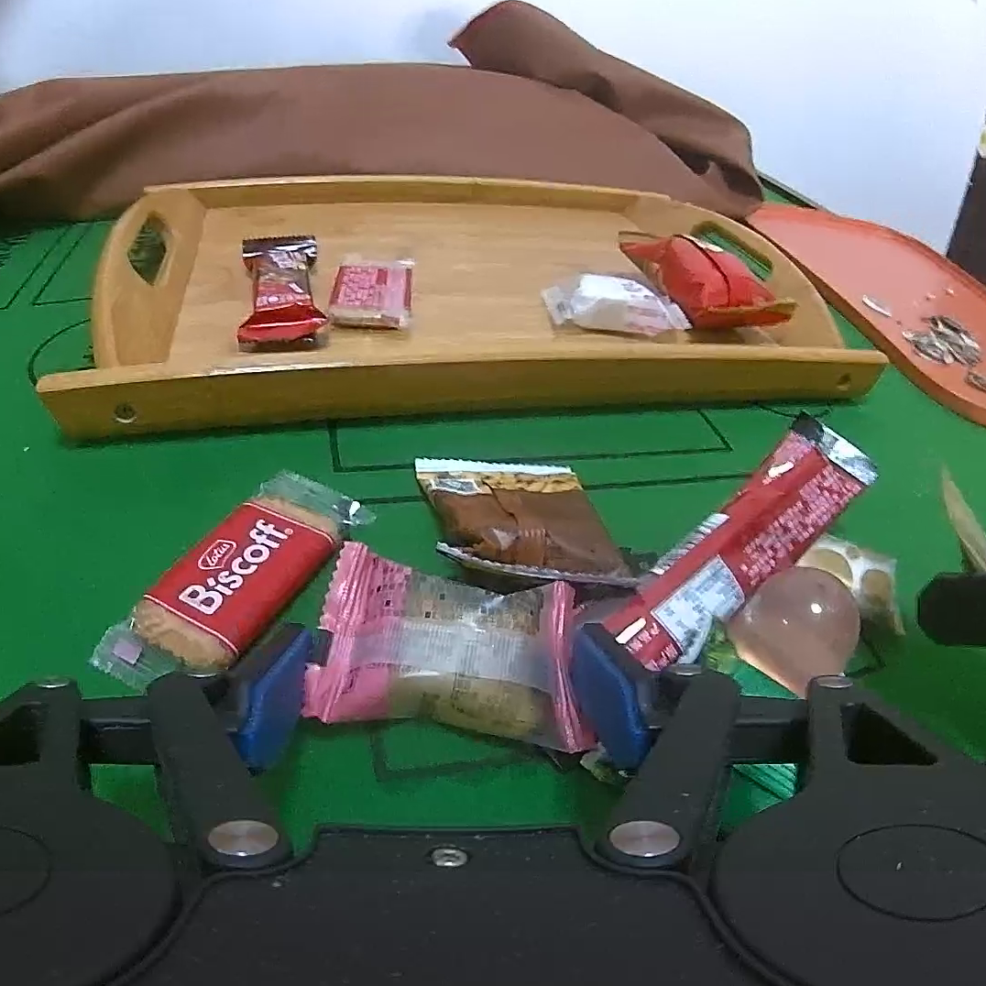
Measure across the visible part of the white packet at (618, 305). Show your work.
True span ≈ 6.6 cm
Edge pixels: (542, 298), (680, 311)
Span in pixels = √((680 - 542)² + (311 - 298)²) = 139 px
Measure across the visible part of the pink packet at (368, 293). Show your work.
True span ≈ 3.6 cm
Edge pixels: (332, 291), (411, 296)
Span in pixels = √((411 - 332)² + (296 - 291)²) = 79 px
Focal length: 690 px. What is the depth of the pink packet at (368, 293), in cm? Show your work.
Distance from the camera = focal length · true span / span in pixels = 690 · 3.6 / 79 = 31.4 cm
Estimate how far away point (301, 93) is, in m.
0.44
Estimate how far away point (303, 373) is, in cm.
23.0
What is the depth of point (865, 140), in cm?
102.0
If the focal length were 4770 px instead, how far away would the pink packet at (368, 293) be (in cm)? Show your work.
Distance from the camera = focal length · true span / span in pixels = 4770 · 3.6 / 79 = 217.4 cm
